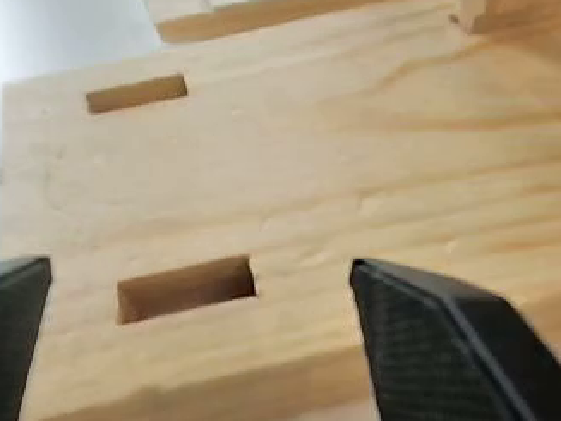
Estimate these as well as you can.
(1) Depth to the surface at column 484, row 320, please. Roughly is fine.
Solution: The depth is 7 centimeters.
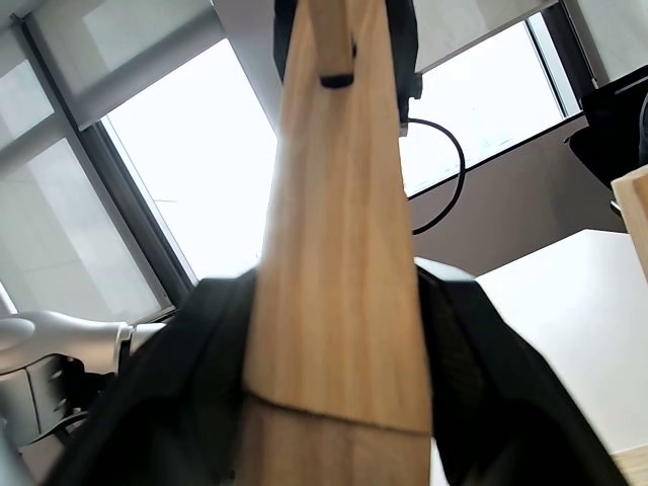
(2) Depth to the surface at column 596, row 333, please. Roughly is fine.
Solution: The depth is 40 centimeters.
